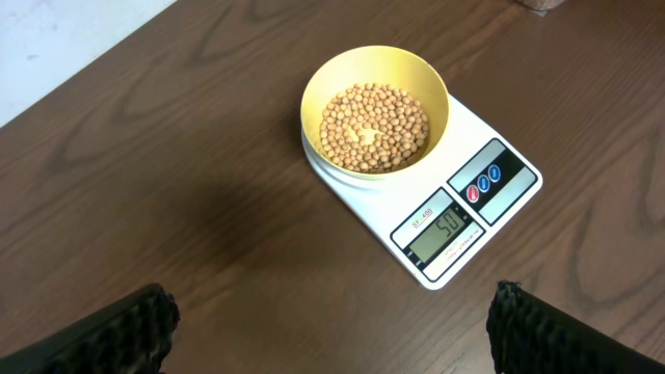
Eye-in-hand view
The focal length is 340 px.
> How far away from the fingertips is the white scale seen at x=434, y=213? Answer in a sentence.
The gap between the jaw tips and the white scale is about 9 in.
> Fingertips to the pale-yellow bowl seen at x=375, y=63, what's the distance? Answer in a sentence.
The gap from the gripper tips to the pale-yellow bowl is around 10 in.
